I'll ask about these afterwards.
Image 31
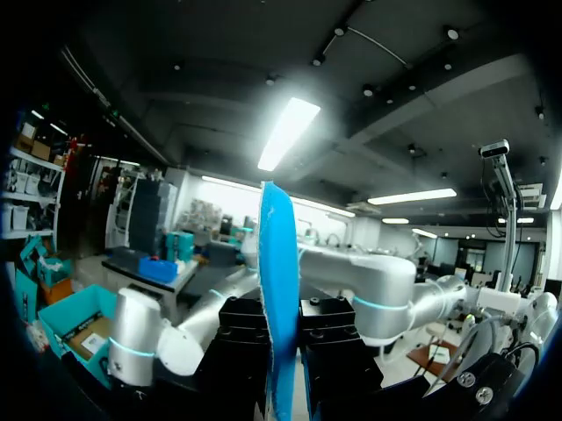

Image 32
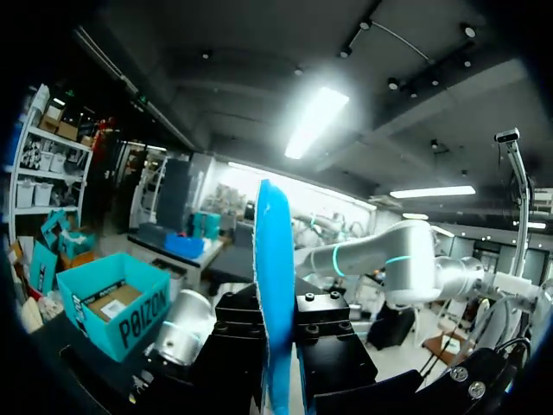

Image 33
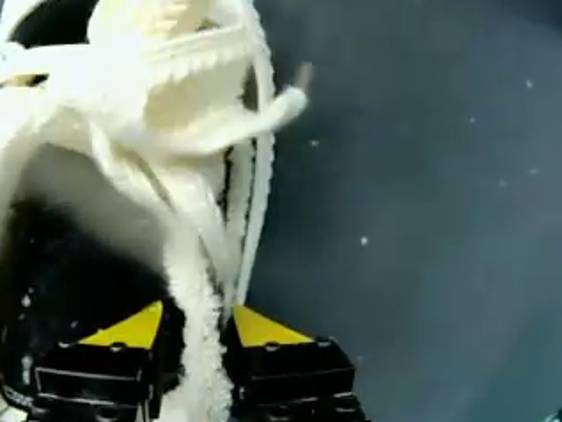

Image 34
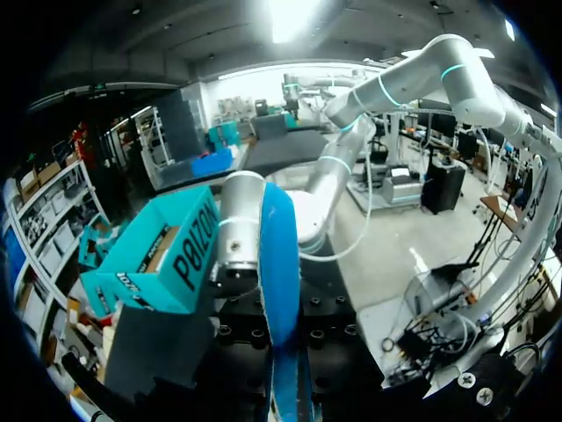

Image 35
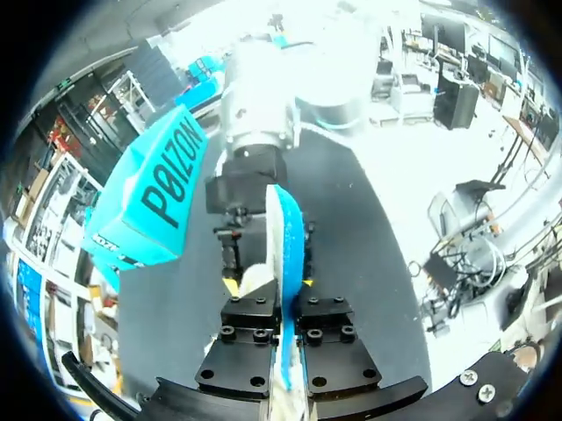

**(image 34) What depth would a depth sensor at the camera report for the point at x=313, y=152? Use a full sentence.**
Seen from the camera, the point at x=313, y=152 lies at a depth of 1.30 meters.

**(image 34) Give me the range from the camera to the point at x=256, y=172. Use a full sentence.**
The estimated depth of the point at x=256, y=172 from the camera is 1.23 meters.

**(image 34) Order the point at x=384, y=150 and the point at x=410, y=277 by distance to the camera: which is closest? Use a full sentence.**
Comparing how far the point at x=384, y=150 and the point at x=410, y=277 are from the camera, the nearer is the point at x=410, y=277.

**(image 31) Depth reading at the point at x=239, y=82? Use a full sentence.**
The point at x=239, y=82 sits 2.07 meters from the camera.

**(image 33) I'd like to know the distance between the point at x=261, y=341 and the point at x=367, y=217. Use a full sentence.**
From the point at x=261, y=341 to the point at x=367, y=217 it is 0.09 meters.

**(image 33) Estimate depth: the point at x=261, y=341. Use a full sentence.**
The camera sees the point at x=261, y=341 at a depth of 0.10 meters.

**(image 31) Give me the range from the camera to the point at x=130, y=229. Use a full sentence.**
Relative to the camera, the point at x=130, y=229 sits at a depth of 1.41 meters.

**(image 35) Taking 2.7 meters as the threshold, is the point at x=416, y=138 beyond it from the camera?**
Nope

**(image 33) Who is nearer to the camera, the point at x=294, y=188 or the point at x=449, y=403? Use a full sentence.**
Depth-wise, of the point at x=294, y=188 and the point at x=449, y=403, the nearer is the point at x=294, y=188.

